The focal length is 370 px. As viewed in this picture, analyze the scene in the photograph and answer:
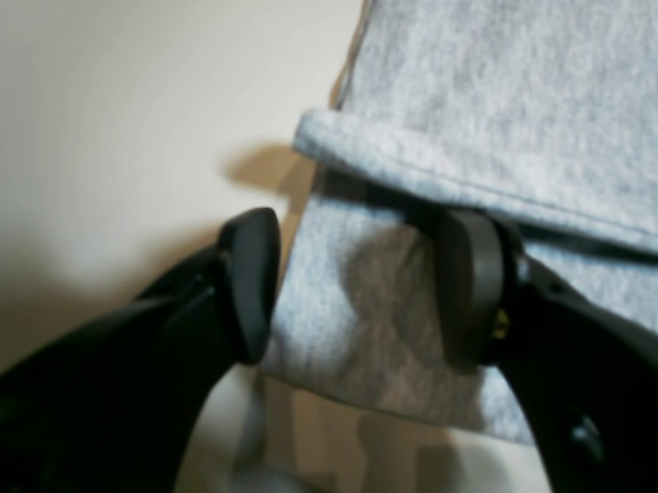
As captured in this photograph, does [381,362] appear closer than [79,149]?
Yes

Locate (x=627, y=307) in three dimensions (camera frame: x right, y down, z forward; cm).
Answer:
(8.2, 1.7, 9.4)

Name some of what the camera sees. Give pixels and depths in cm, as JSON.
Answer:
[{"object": "T-shirt", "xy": [570, 103], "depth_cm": 11.1}]

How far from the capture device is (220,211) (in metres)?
0.136

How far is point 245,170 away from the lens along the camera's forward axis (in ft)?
0.448

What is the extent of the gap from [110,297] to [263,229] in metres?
0.077

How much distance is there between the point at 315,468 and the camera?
0.111 metres

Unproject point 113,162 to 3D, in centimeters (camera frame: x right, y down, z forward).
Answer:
(-8.3, -3.3, 15.4)

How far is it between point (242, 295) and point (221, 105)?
3.45 inches

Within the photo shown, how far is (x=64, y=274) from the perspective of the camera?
15.2 cm

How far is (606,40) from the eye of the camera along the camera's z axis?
11.1 centimetres

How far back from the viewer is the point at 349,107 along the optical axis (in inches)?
4.98

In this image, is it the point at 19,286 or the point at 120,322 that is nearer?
the point at 120,322

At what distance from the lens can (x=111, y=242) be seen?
148 millimetres

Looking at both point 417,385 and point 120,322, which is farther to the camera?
point 417,385

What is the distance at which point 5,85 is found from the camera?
0.179 meters

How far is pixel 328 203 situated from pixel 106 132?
0.102 meters

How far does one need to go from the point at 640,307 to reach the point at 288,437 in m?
0.108
